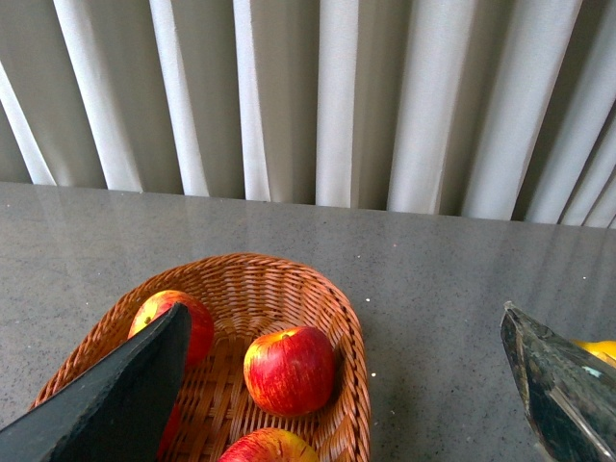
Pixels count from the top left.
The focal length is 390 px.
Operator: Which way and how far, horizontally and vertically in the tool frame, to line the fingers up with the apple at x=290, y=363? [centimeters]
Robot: 2.1 cm to the left; 15.4 cm down.
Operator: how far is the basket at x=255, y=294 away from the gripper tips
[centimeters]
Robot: About 34.2 cm.
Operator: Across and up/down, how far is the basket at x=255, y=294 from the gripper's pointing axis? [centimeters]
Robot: 6.7 cm to the left; 20.4 cm down.
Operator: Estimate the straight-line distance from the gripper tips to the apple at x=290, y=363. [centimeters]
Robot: About 19.8 cm.
